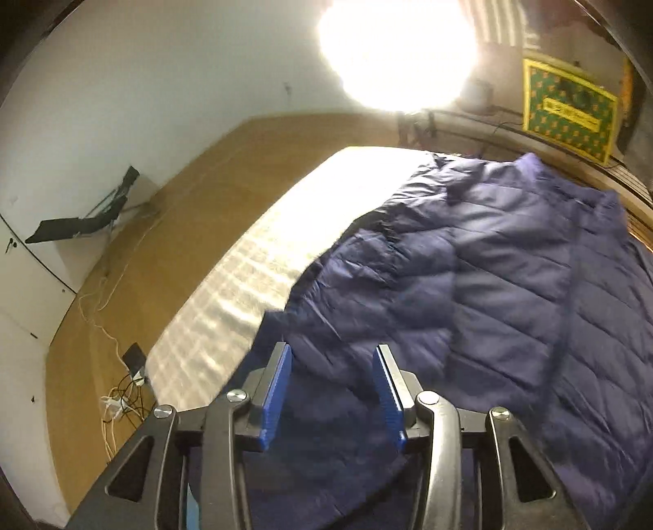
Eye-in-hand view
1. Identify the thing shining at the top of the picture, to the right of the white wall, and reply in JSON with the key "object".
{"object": "bright light"}
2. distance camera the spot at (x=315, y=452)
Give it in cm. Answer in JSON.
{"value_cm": 18.5}
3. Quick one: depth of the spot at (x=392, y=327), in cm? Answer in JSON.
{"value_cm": 23.3}
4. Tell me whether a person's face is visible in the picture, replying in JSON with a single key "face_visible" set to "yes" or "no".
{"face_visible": "no"}
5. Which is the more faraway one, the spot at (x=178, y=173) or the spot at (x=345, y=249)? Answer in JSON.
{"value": "spot at (x=178, y=173)"}
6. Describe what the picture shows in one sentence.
A dark gripper with blue-lined fingers is held over a navy quilted garment spread on a pale checked surface, with a bright light behind it and a wood-coloured floor with cables to the left.
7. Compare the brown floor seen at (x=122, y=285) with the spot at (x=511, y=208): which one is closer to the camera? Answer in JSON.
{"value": "spot at (x=511, y=208)"}
